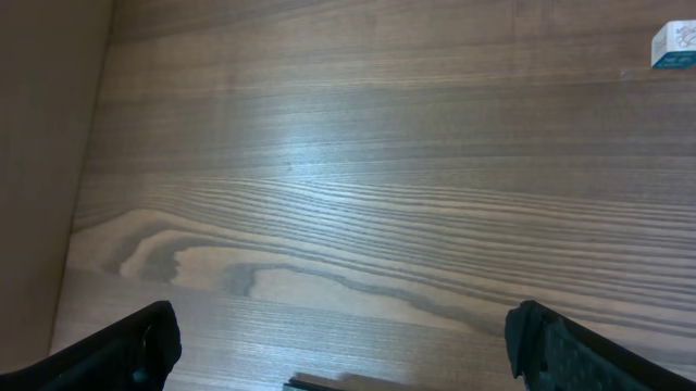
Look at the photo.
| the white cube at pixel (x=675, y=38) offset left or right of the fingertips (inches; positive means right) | 11.9 |
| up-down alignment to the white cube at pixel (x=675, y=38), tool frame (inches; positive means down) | -2.4 |
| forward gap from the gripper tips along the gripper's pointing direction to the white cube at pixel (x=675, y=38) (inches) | 11.2 |
